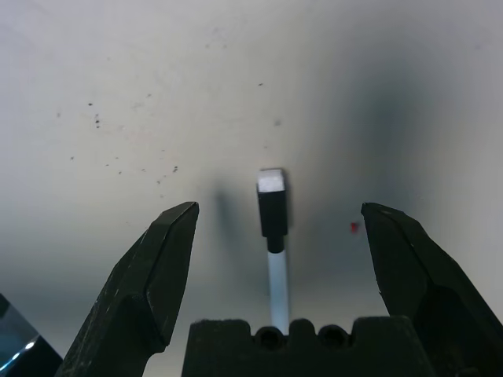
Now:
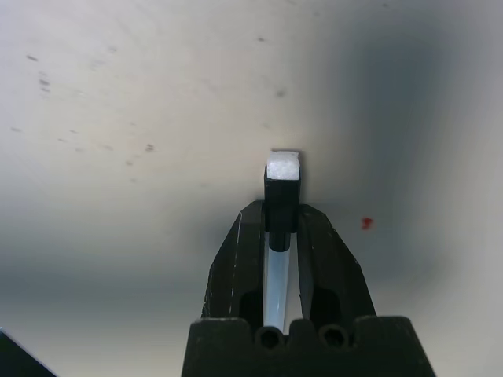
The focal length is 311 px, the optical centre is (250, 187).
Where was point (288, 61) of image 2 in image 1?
[282, 100]
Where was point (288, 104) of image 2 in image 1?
[284, 132]
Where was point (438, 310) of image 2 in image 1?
hidden
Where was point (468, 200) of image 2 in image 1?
[434, 204]
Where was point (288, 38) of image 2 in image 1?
[281, 84]
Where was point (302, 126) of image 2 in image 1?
[295, 148]
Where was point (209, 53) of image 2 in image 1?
[223, 96]
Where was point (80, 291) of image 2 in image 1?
hidden
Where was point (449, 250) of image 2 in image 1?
hidden
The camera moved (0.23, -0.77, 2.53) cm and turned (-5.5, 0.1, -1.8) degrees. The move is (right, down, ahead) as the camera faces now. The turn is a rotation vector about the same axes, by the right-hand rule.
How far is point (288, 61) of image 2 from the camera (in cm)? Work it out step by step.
Match in image 1: (282, 100)
Lens distortion: small
Corrected for the turn = (282, 100) rotated by (5.5, -0.1, 1.8) degrees = (286, 68)
Disparity in y = 68 - 61 = 7 px, too small to triangulate
Depth ≈ 8.6 cm
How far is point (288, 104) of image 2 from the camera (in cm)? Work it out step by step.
Match in image 1: (284, 132)
Lens distortion: small
Corrected for the turn = (284, 132) rotated by (5.5, -0.1, 1.8) degrees = (286, 102)
Disparity in x = 286 - 288 = -2 px, too small to triangulate
Depth ≈ 9.2 cm
